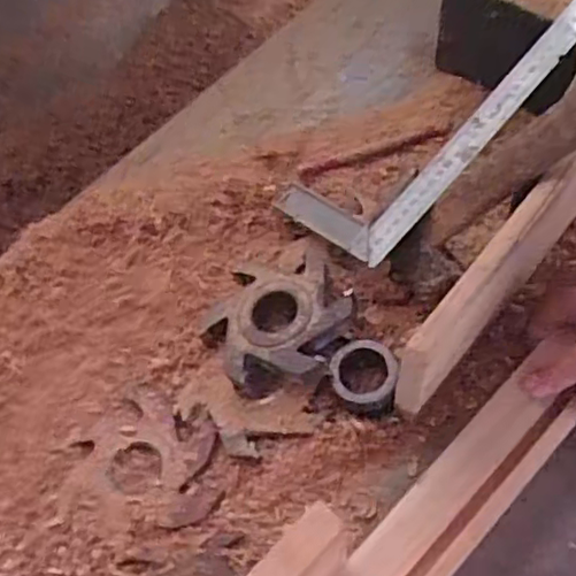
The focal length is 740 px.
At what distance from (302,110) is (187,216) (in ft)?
0.531

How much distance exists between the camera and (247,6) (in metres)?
1.343

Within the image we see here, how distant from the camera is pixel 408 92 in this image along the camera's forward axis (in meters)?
0.689

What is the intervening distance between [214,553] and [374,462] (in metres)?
0.121

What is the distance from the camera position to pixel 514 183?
48.8 cm

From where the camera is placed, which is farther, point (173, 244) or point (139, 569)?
point (173, 244)

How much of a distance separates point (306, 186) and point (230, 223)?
0.233 feet

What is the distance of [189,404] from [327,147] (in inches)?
10.15

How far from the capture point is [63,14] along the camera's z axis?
1.205 meters

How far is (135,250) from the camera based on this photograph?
60.6cm

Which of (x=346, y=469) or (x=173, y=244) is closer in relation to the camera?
(x=346, y=469)

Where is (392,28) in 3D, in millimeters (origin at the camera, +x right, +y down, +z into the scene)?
(105, -261, 732)

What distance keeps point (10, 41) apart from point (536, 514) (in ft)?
3.436

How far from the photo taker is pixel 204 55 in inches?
52.85

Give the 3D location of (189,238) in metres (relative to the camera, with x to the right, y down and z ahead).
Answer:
(-0.081, -0.042, 0.611)

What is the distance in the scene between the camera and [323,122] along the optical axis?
67.3cm

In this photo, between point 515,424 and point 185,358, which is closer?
point 515,424

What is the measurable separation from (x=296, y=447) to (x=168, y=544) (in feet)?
0.341

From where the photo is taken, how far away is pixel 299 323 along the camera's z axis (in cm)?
52.5

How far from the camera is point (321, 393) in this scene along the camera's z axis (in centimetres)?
53.0

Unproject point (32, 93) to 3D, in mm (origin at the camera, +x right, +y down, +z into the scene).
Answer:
(-423, -323, 1219)
